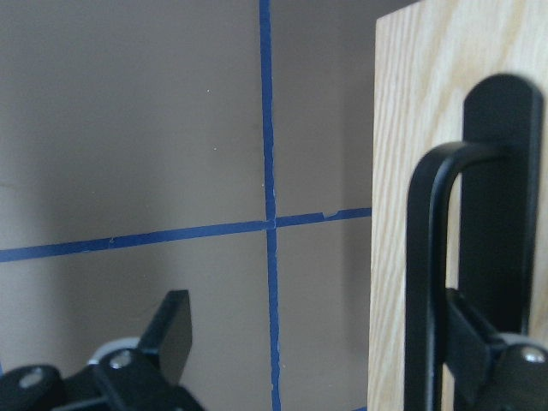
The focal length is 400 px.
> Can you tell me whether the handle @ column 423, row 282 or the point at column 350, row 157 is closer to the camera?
The handle @ column 423, row 282.
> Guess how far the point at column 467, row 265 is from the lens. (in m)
Roughly 0.16 m.
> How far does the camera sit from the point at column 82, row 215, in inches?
Roughly 13 in.
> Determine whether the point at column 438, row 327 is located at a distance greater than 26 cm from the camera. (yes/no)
No.
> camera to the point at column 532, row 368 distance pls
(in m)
Roughly 0.09 m.
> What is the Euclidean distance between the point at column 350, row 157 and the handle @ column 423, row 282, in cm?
Roughly 27 cm.
